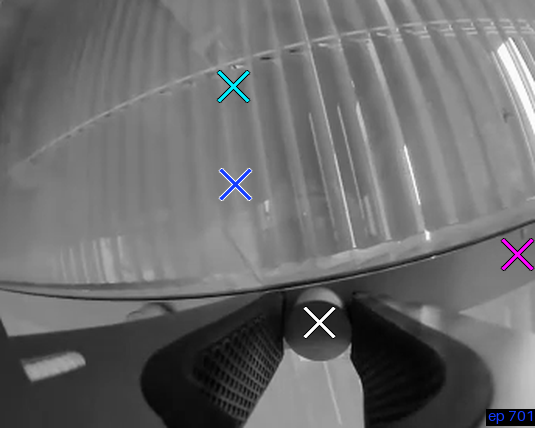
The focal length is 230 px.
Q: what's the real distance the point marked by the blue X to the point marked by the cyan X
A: 0.074 m
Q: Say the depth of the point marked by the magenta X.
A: 0.086 m
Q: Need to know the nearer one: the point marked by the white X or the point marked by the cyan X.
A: The point marked by the white X
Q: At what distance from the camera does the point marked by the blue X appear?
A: 0.160 m
